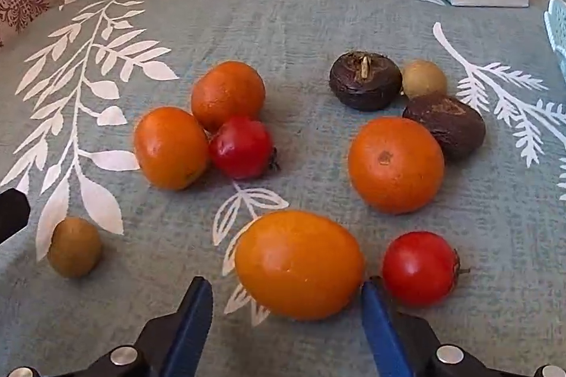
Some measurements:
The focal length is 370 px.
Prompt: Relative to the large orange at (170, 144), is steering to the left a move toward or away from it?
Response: Toward

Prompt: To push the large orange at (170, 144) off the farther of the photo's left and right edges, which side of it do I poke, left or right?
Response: Left

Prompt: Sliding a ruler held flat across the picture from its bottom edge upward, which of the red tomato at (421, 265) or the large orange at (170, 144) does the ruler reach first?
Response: The red tomato

